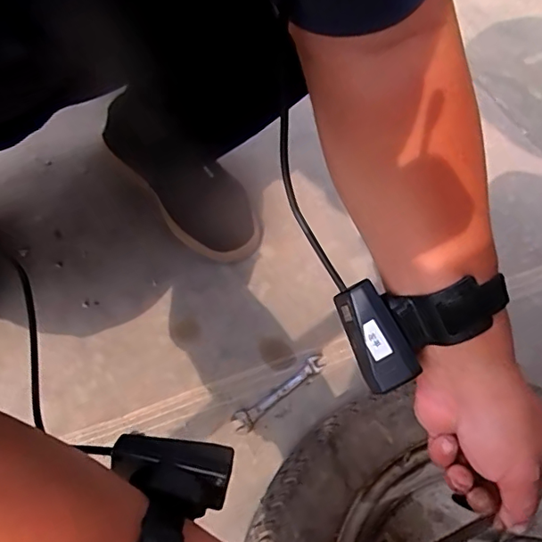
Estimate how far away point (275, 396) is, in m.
0.536
